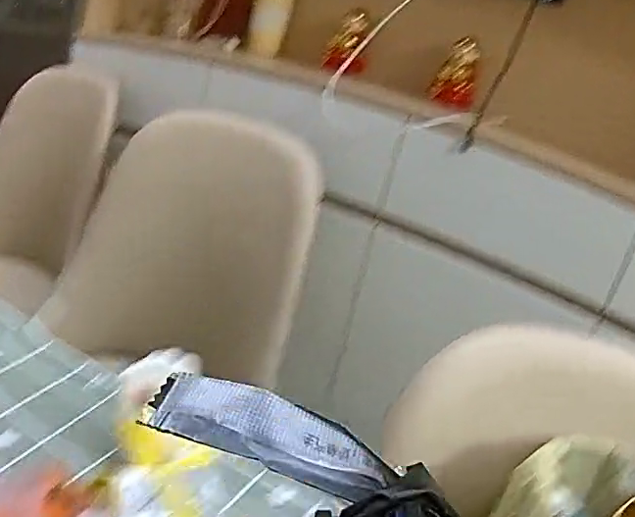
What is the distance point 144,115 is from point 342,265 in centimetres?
54.6

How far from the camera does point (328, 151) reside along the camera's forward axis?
1066 mm

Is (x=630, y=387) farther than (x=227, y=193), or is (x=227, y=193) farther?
(x=227, y=193)

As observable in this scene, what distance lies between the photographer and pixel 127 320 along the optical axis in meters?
1.052

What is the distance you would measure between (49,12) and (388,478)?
61.62 inches

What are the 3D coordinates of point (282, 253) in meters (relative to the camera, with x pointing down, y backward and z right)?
(-0.008, -0.911, -0.052)

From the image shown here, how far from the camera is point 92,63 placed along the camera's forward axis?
4.185ft

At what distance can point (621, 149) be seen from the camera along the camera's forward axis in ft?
3.551

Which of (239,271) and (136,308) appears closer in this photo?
(239,271)

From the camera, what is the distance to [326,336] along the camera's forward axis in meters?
1.162

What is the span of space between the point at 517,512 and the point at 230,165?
0.718 meters

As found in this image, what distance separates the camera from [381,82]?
1278 millimetres

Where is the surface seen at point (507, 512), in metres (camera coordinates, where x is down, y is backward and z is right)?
(0.188, -0.410, 0.144)

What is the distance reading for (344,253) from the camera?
1.100m

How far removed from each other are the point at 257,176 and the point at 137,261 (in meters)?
0.260

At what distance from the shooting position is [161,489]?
326 mm

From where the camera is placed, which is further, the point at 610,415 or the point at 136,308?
the point at 136,308
